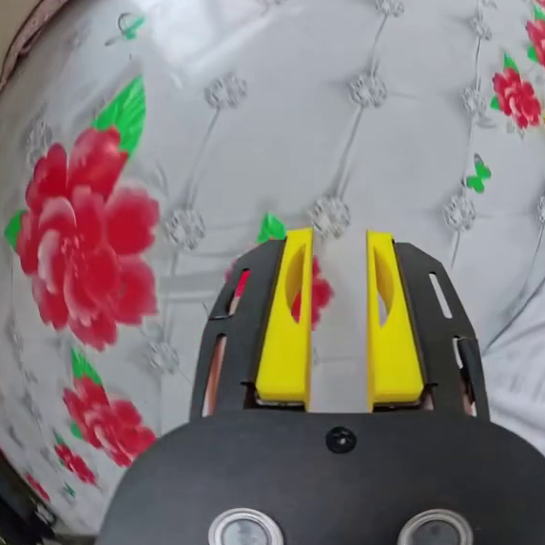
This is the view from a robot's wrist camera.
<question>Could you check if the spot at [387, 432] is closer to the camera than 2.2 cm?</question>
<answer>No</answer>
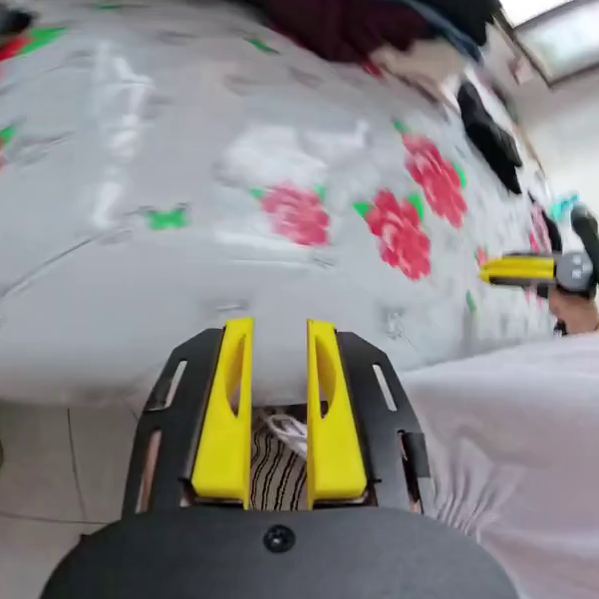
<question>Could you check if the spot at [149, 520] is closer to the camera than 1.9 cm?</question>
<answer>No</answer>
